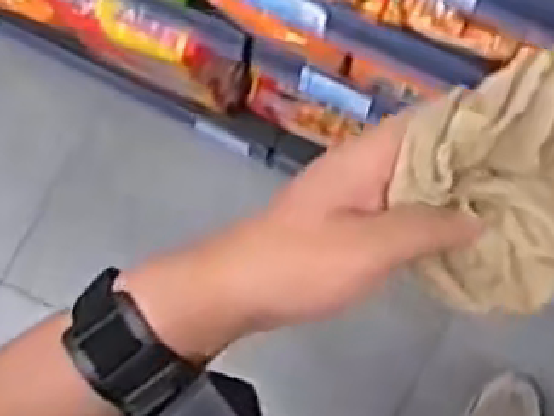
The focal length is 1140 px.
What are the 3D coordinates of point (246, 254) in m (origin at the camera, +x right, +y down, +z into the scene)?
(-0.013, 0.021, 0.519)

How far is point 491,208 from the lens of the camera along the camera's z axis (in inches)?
19.21

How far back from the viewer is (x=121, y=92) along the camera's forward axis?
169.6 cm

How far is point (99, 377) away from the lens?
19.73 inches

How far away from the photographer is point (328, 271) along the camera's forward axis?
1.669 ft

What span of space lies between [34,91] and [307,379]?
0.611 m

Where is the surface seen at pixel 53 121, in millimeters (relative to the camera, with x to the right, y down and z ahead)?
(-342, -134, 1798)

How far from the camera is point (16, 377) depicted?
0.543m

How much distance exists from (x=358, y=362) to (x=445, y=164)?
1166 millimetres

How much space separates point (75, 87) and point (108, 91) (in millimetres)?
59

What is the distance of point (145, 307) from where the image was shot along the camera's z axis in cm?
50.9

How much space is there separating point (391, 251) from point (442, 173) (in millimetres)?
53

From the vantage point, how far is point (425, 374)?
1575 mm

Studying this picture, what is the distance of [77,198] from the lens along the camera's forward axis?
1862 mm

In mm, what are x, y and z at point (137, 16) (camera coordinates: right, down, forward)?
(-155, -214, 1281)

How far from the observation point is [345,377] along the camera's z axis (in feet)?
5.303
